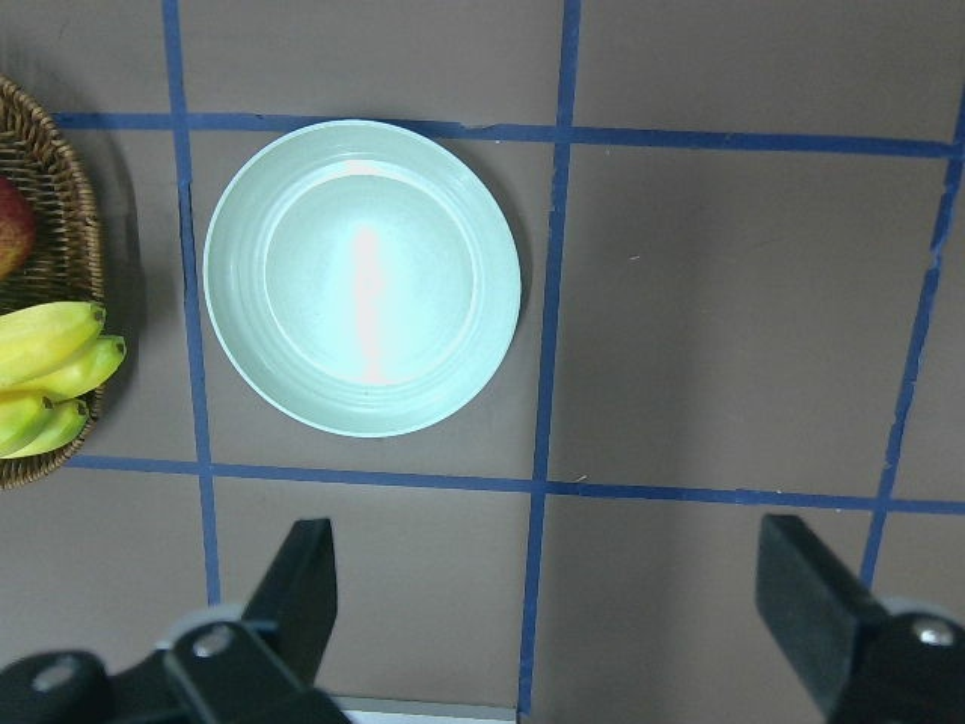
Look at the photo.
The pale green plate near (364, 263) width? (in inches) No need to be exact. Just about 8 inches.
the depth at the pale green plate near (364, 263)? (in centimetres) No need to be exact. 45 centimetres from the camera.
